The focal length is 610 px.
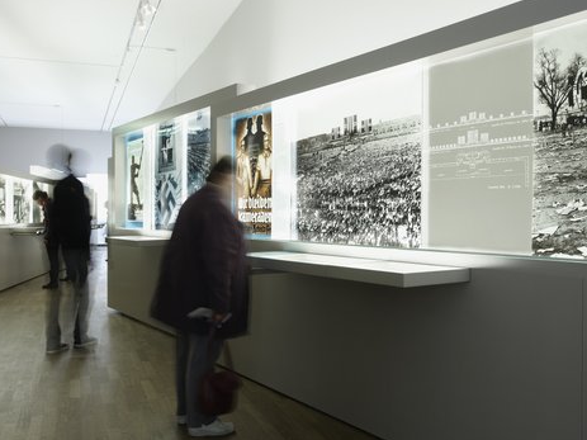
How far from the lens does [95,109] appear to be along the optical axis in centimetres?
1670

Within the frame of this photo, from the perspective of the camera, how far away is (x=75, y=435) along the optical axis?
3.47m

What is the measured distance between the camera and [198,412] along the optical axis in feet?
11.4

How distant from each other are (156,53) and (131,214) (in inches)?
167

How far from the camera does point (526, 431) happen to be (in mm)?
2743

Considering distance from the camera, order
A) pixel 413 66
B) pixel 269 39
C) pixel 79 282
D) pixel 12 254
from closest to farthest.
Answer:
1. pixel 413 66
2. pixel 79 282
3. pixel 269 39
4. pixel 12 254

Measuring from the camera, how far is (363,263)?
342 cm

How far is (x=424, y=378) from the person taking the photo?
3263mm

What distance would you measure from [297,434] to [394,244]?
4.10 feet

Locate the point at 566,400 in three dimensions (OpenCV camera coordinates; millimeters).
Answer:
(1156, 764, 2599)

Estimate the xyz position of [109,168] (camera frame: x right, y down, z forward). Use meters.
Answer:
(-2.56, -0.72, 8.50)

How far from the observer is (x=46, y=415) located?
3.82 metres

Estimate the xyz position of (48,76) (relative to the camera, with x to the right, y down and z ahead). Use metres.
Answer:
(-5.05, -2.95, 12.64)

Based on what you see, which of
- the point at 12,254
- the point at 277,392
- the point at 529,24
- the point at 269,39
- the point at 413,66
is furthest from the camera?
the point at 12,254

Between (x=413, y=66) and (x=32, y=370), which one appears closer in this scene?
(x=413, y=66)

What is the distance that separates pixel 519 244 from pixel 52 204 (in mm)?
4280

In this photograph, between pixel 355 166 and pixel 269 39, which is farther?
pixel 269 39

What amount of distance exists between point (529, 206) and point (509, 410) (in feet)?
3.10

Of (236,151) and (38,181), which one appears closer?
(236,151)

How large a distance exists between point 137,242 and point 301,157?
7.85ft

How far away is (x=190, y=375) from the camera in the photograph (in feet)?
11.5

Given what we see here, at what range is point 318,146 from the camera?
4.23m

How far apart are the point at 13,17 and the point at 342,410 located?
25.5 ft
